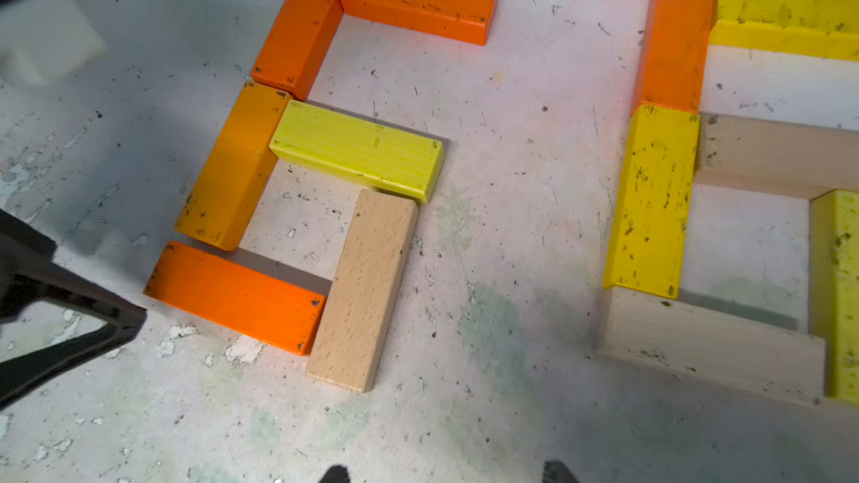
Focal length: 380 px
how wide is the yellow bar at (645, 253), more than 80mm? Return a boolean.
False
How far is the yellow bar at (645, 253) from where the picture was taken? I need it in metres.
The yellow bar at (645, 253) sits about 0.18m away.
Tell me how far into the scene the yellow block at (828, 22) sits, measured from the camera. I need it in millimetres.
I'd say 194mm.
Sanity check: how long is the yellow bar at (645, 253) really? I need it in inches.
I make the yellow bar at (645, 253) about 4in.
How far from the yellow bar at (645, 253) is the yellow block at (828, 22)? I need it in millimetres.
154mm or so.
